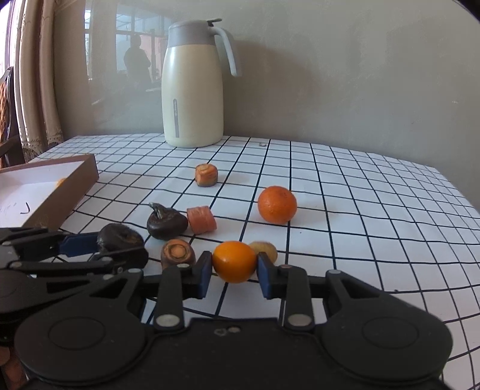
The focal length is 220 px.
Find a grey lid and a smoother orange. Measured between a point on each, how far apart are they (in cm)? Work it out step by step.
Grey lid: at (185, 31), depth ~ 32.8 cm
Smoother orange: at (234, 259), depth ~ 13.2 cm
Gap in the image plane ~ 37.9 cm
Depth gap = 32.8 - 13.2 = 19.6 cm
Straight-line distance = sqrt(gap in the image plane**2 + depth gap**2) = sqrt(37.9**2 + 19.6**2) = 42.7 cm
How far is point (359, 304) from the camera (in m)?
0.060
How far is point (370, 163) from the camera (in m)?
0.407
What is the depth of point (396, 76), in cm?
36.3
